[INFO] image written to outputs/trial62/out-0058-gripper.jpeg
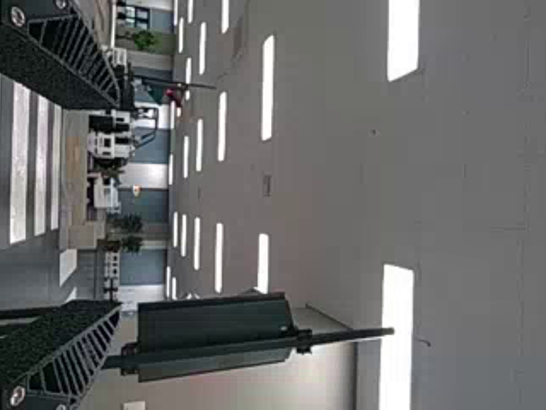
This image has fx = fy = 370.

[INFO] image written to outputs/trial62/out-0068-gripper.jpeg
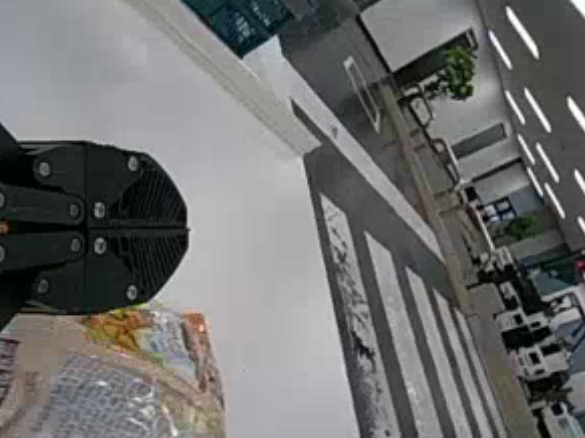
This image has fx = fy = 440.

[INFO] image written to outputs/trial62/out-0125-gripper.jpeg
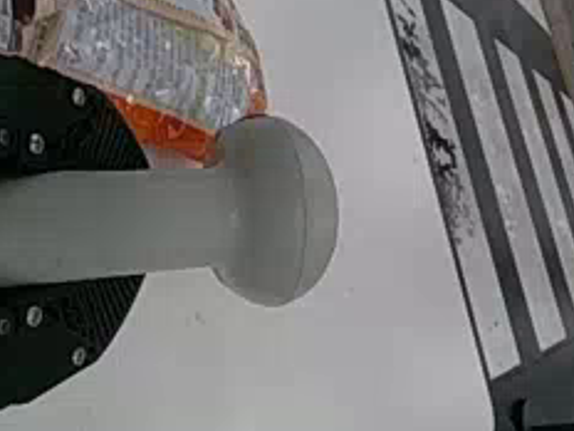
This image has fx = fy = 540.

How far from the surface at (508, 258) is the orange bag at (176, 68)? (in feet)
Best guess: 9.6 feet.
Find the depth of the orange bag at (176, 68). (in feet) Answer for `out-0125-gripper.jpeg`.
Around 1.0 feet.
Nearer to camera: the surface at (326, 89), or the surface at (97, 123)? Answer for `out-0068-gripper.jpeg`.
It's the surface at (97, 123).
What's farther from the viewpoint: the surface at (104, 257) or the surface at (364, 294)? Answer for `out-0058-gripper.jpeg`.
The surface at (104, 257) is further away.
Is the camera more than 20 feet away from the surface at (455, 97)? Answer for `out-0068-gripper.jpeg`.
Yes
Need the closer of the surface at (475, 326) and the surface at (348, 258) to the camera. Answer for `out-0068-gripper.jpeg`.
The surface at (348, 258) is the nearer one.
